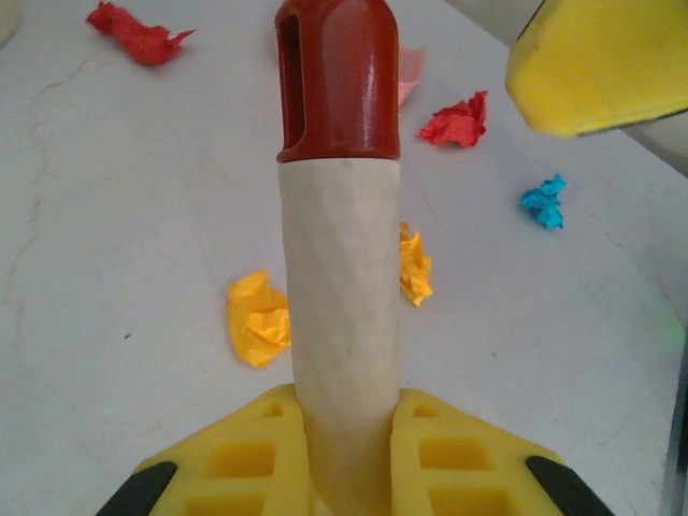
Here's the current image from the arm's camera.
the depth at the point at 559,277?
338 millimeters

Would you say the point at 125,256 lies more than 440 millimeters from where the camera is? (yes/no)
no

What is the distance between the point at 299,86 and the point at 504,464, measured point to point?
71 millimeters

